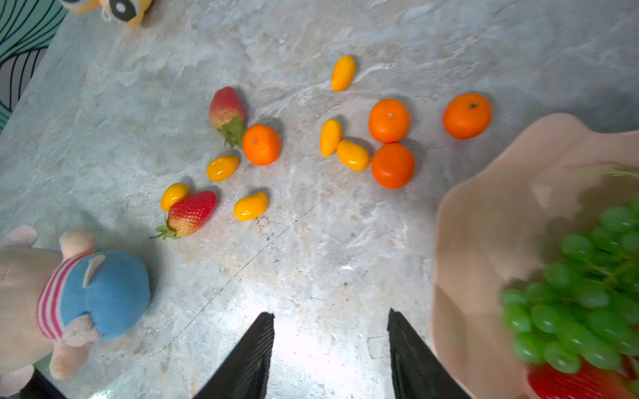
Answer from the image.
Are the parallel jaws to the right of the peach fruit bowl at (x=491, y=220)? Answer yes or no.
No
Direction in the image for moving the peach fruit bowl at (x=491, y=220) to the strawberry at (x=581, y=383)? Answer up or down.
Down
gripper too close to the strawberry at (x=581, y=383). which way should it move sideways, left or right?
Left
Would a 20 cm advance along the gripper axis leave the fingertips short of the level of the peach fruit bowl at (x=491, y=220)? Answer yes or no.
No
